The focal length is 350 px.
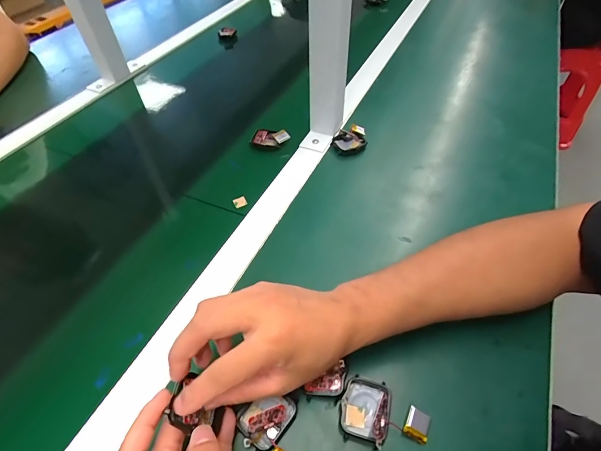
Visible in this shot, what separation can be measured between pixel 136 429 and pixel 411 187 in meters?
0.381

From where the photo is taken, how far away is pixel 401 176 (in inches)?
18.10

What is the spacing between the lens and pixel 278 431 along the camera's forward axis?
0.274m

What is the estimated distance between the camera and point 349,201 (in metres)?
0.429

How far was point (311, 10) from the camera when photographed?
40.7cm

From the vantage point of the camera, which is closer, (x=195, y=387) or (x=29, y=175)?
(x=195, y=387)

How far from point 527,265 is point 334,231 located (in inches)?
7.74

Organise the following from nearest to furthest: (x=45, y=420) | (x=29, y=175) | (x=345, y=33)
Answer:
(x=345, y=33), (x=45, y=420), (x=29, y=175)

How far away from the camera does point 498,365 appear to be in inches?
12.14

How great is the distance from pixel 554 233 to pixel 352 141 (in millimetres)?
276

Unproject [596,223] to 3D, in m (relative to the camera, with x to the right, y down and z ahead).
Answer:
(0.250, -0.002, 0.294)

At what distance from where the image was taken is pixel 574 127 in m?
1.404

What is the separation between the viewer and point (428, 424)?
0.276m

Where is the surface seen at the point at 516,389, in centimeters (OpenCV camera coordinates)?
(18.3, 13.9, 29.6)

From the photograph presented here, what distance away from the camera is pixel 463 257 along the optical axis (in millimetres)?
305

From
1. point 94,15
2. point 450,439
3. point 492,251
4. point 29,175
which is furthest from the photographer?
point 29,175

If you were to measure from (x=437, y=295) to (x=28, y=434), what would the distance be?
0.779 meters

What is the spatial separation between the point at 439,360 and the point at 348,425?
99 mm

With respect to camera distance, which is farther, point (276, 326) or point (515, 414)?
point (515, 414)

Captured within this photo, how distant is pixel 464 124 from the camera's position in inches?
20.44

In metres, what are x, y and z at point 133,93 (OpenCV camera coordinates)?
(-0.329, -0.260, 0.688)

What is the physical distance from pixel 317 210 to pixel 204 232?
1.530ft
